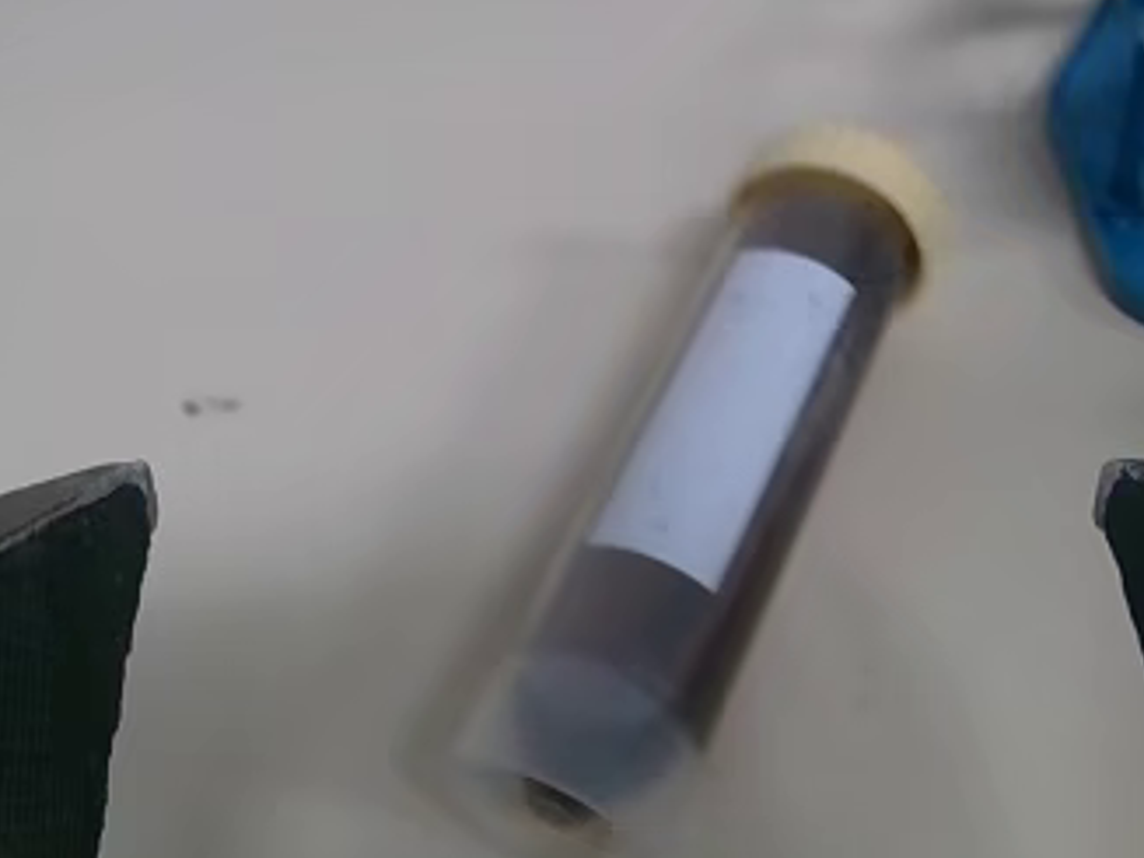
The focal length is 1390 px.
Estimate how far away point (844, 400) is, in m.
0.182
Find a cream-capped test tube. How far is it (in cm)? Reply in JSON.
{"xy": [575, 754], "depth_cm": 14.4}
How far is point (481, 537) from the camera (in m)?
0.203
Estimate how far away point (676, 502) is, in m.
0.161
